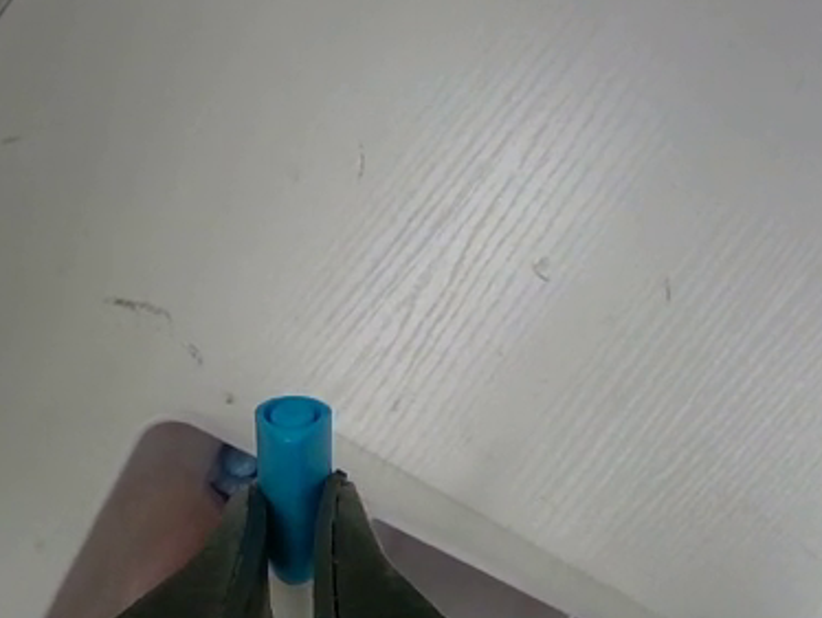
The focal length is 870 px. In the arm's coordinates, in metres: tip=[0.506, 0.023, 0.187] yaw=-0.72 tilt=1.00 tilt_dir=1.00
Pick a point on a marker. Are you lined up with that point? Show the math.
Marker: at (291, 425)
Where the gripper would land if lowered straight down: (423, 494)
Offset right in the picture ≈ 0.007 m (as if seen from straight overhead; perspective puts the point's pixel left of the landing spot)
Offset up in the picture ≈ 0.012 m
Picture right, in the arm's axes = (cos(yaw), sin(yaw)) = (cos(-0.72), sin(-0.72)) = (0.752, -0.659)
Picture up, in the arm's axes = (-sin(yaw), cos(yaw)) = (0.659, 0.752)
Move = offset right × picture right + offset up × picture up = 0.007 × (0.752, -0.659) + 0.012 × (0.659, 0.752) = (0.013, 0.004) m
Target = tip + move = (0.506, 0.023) + (0.013, 0.004) = (0.519, 0.027) m
Distance to move = √(0.013² + 0.004²) = 0.014 m
Lined up (within 0.02 m)? 0.014 < 0.02, so yes
